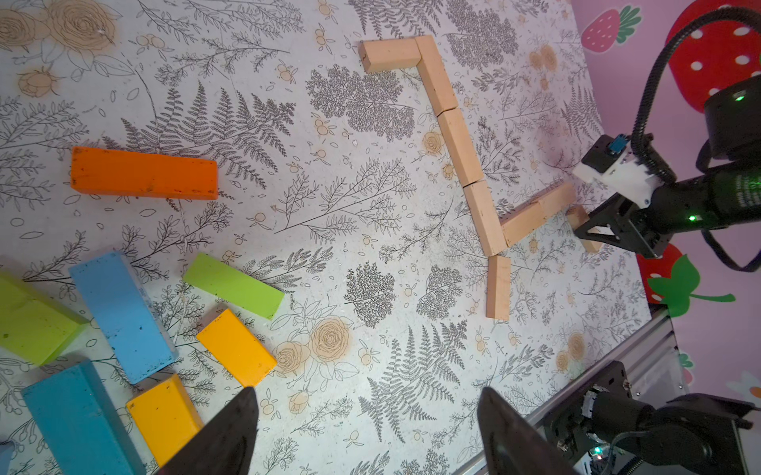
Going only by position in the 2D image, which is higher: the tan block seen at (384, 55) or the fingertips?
the tan block seen at (384, 55)

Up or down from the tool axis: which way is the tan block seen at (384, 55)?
up

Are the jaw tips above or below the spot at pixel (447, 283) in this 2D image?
below

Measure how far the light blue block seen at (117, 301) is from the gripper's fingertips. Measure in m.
0.202 metres

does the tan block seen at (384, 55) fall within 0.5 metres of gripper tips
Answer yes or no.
yes

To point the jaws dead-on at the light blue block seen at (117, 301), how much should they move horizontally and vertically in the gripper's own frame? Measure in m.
0.179 metres left / 0.029 metres down

